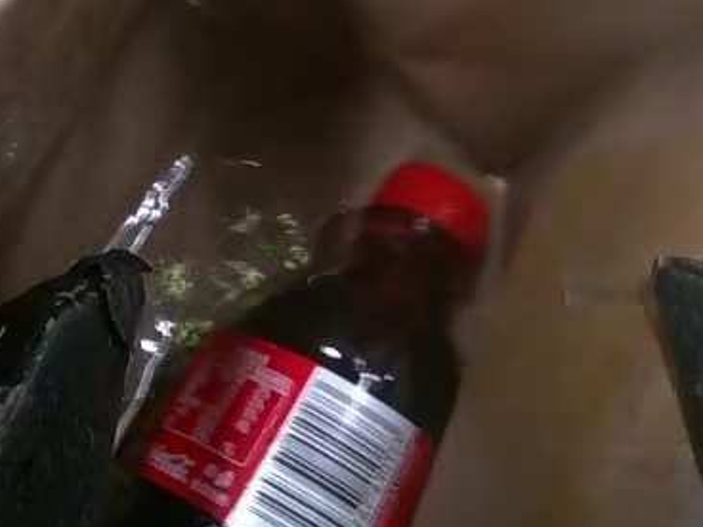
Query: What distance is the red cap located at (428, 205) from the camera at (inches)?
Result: 6 inches
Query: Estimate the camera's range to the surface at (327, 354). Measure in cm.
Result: 12 centimetres
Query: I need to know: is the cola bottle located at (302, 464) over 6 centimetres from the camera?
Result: yes
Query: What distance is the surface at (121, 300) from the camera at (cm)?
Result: 10 centimetres
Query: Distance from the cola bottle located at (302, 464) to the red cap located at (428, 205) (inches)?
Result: 2 inches
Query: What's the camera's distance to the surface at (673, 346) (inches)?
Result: 4 inches
